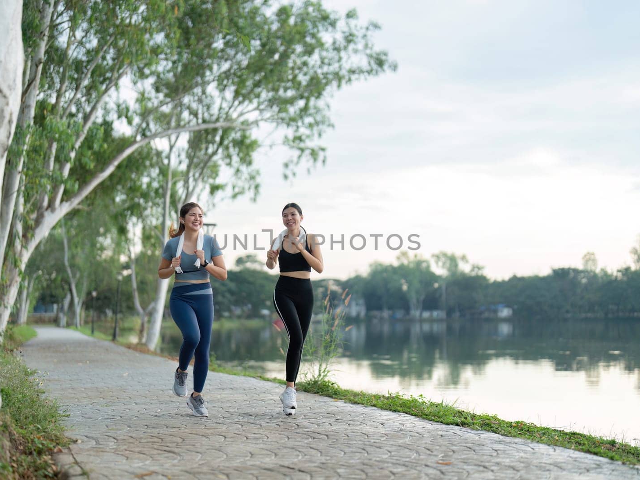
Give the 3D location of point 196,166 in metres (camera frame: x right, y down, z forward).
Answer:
(-3.90, -2.34, 21.24)

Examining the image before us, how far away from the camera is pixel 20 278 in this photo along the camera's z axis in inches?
550

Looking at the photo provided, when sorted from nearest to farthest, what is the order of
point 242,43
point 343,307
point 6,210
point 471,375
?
1. point 343,307
2. point 6,210
3. point 242,43
4. point 471,375

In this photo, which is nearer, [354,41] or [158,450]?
[158,450]

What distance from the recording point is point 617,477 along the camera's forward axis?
425 centimetres

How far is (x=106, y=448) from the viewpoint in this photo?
491 centimetres

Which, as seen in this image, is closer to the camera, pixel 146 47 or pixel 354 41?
pixel 146 47

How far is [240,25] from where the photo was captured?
16.0 metres

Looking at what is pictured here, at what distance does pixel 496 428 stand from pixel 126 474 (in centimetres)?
337

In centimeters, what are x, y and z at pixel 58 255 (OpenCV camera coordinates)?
(-1492, 90, 3818)

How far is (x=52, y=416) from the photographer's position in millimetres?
5629

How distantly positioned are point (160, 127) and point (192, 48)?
13.3 feet

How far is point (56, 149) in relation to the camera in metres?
13.1

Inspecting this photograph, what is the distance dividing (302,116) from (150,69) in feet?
15.7

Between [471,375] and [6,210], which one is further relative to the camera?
[471,375]

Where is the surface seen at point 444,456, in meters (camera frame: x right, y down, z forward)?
(0.88, 1.54, 4.77)

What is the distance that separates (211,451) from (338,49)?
1605 centimetres

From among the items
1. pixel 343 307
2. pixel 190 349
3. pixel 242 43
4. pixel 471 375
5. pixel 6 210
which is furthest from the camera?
pixel 471 375

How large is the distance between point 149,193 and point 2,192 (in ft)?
31.3

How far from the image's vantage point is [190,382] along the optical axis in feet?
34.1

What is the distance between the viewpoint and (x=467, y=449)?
5012mm

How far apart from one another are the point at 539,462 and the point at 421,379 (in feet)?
46.6

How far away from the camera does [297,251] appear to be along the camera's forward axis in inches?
256
